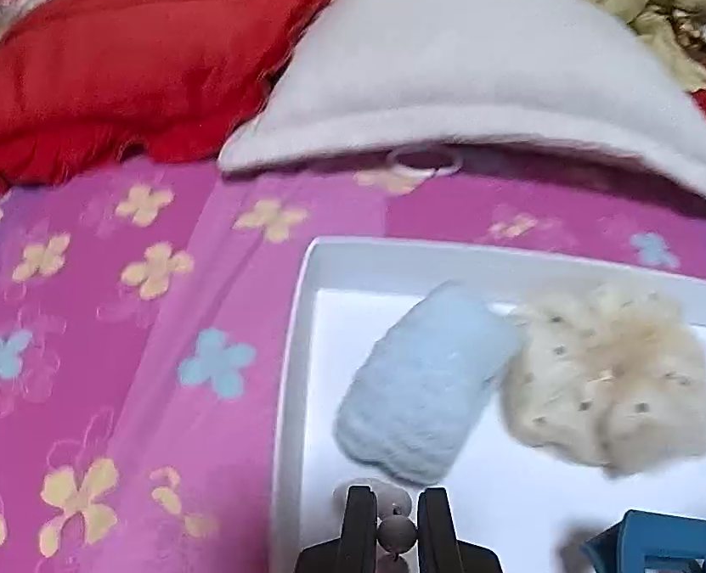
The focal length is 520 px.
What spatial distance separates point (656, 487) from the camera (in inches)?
7.98

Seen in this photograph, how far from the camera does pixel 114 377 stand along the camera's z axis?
0.228 meters

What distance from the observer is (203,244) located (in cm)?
29.3

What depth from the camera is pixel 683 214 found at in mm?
370

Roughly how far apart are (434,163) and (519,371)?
198 mm

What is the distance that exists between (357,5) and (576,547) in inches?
14.99

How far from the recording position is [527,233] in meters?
0.325

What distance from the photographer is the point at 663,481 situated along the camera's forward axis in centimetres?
20.5

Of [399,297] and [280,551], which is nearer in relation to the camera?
[280,551]

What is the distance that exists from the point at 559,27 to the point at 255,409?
350 millimetres

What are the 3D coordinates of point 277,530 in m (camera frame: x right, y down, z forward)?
(-0.026, 0.079, 0.158)

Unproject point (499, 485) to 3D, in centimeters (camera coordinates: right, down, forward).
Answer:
(6.1, 8.3, 20.2)

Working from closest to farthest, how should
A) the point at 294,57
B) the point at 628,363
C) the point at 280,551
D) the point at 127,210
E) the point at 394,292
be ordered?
the point at 280,551, the point at 628,363, the point at 394,292, the point at 127,210, the point at 294,57

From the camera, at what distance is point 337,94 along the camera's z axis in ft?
1.074

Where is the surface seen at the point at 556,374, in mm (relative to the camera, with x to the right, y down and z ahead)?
(86, 36, 207)

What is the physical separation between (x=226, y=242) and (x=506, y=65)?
218mm

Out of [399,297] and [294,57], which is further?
[294,57]

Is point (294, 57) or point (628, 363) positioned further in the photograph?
point (294, 57)

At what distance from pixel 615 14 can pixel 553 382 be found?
870 mm

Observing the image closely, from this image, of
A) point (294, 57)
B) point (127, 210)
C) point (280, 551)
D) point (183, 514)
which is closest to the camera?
point (280, 551)

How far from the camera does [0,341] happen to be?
238 mm

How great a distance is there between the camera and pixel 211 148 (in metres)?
0.352

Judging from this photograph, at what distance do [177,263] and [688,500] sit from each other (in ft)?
0.965
